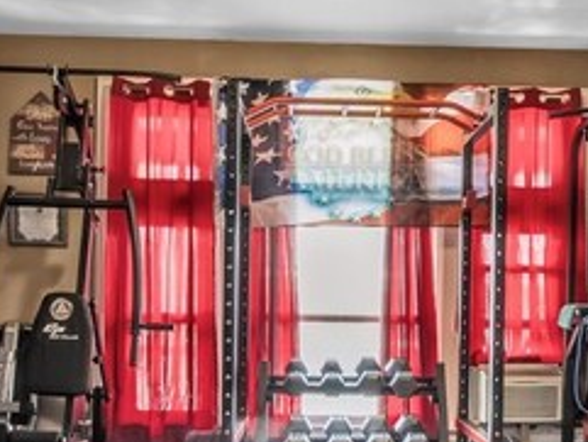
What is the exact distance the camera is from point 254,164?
3.51 metres

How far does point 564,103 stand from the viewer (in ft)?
13.1

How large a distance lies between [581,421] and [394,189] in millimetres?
1727

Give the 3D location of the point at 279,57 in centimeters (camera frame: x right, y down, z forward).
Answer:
(-7, -90, 415)

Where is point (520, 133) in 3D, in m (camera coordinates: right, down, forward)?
(1.29, -0.47, 3.95)

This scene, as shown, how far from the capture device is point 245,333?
3.49 m

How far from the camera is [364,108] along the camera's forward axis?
11.1 ft

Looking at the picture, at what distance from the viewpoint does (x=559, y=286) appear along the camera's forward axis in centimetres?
384

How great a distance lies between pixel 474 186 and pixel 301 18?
1.27 m

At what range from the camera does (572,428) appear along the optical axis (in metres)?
3.24

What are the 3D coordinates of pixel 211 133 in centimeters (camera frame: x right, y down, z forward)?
(-45, -46, 399)

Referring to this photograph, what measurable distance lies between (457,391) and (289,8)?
2233mm

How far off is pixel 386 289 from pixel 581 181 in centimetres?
128

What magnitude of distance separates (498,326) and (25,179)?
280 cm

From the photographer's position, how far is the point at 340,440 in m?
3.08

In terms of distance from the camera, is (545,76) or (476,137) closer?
(476,137)

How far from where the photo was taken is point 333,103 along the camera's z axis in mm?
3237

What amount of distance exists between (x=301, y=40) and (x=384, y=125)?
983 mm

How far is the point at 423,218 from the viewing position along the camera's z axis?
3.35 meters
